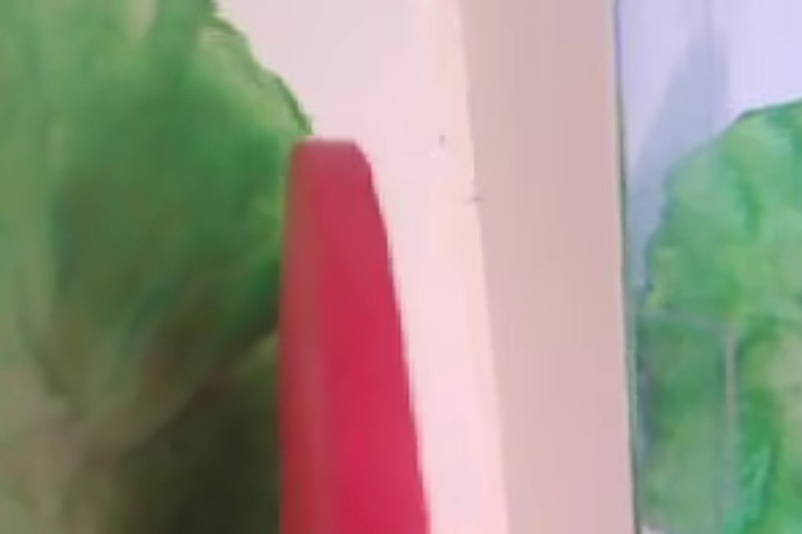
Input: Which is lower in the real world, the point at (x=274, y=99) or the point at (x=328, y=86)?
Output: The point at (x=328, y=86)
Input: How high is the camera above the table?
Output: Around 6 inches
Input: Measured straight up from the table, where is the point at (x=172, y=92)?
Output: Around 1 inch
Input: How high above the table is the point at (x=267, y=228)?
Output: Around 1 inch
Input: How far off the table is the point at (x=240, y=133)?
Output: Around 1 inch
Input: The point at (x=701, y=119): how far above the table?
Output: Around 0 inches
